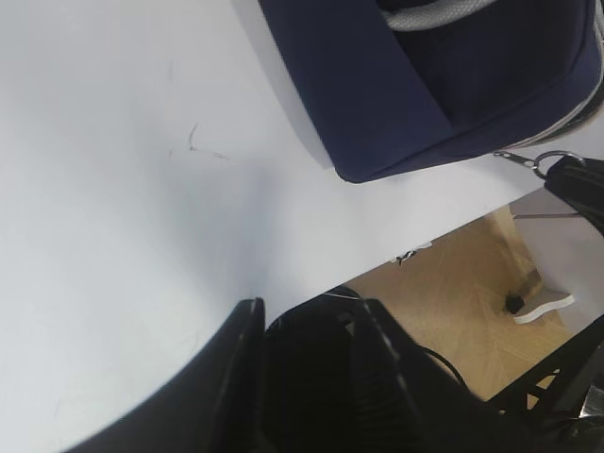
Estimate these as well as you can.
1. how far away is the spot at [43, 43] from the camera in this shot
About 0.320 m
2. Could you tell me how far apart the spot at [204, 30] and the spot at [547, 334] really are?
About 1.418 m
3. What is the depth value of the spot at [547, 334]?
About 1.406 m
4. Which of the spot at [486, 398] and the spot at [204, 30] is at the front, depth-wise?
The spot at [204, 30]
5. I need to know if the spot at [455, 280] is closer than 0.7 m to the camera. Return a boolean.
False
6. Tell me if the spot at [152, 132] is beyond 0.26 m from the camera. Return a boolean.
True
7. How far back from the lens is the spot at [595, 322]?
About 0.538 m
